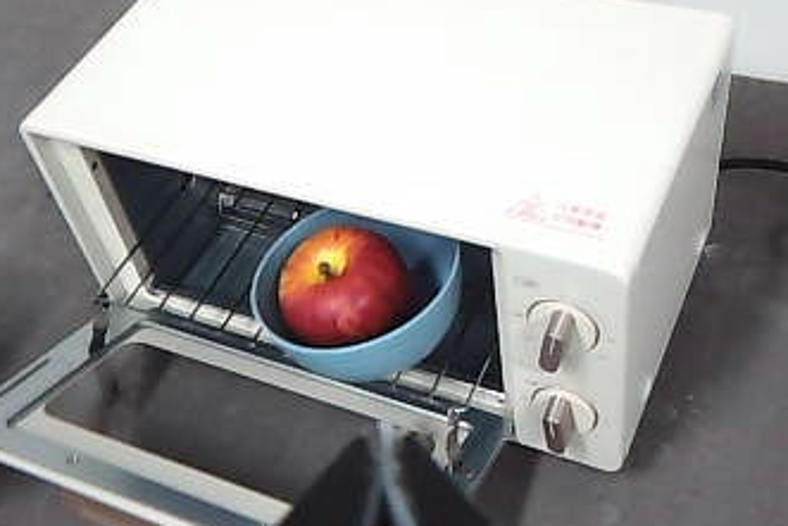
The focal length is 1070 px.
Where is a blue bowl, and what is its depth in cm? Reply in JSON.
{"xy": [429, 255], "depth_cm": 60.9}
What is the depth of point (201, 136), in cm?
59.4
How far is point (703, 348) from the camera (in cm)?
70.4
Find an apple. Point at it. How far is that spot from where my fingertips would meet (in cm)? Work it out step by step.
Where the fingertips would meet: pixel (387, 460), depth ~ 13.4 cm
Apple: pixel (346, 282), depth ~ 58.0 cm
Ahead = object depth - fingertip depth = 58.0 - 13.4 = 44.6 cm
Right of the fingertips ~ -2.3 cm
Down from the fingertips ~ -1.0 cm
Total distance = sqrt(ahead**2 + right**2 + down**2) = sqrt(44.6**2 + (-2.3)**2 + (-1.0)**2) = 44.7 cm
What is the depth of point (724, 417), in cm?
66.7
